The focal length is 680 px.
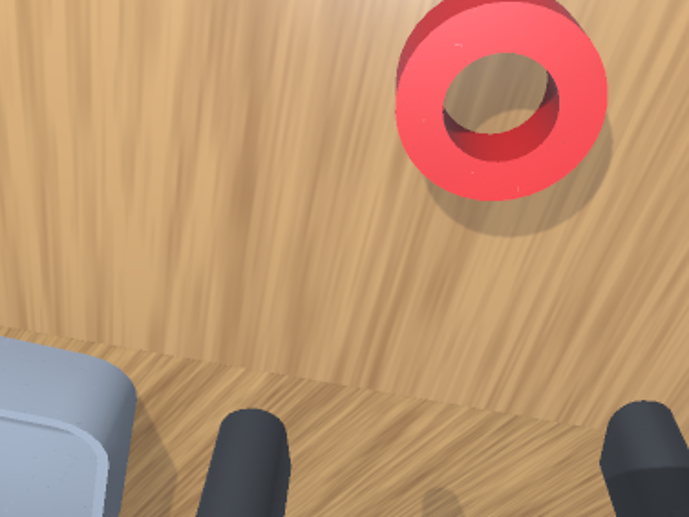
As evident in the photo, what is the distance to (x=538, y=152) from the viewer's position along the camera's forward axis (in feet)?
0.62

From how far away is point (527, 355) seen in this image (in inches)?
10.17

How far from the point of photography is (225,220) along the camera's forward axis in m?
0.23

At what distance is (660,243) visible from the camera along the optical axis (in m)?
0.23

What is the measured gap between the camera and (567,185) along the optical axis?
214 mm

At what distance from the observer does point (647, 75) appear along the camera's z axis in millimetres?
191

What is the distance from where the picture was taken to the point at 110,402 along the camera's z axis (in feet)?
0.87

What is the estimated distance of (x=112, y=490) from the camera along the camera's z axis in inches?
11.32

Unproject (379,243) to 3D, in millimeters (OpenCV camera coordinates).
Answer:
(12, -5, 233)

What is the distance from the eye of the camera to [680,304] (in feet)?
0.78
